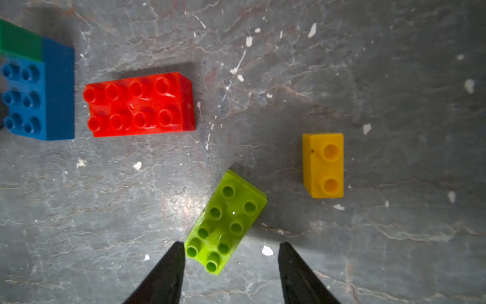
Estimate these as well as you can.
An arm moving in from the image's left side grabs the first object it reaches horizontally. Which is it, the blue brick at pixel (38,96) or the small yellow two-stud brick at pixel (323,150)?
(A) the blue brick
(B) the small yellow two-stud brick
A

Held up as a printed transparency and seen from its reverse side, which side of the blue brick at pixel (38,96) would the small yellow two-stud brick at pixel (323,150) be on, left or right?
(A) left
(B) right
A

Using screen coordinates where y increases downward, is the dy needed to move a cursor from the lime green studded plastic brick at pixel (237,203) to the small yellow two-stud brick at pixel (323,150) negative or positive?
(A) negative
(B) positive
A

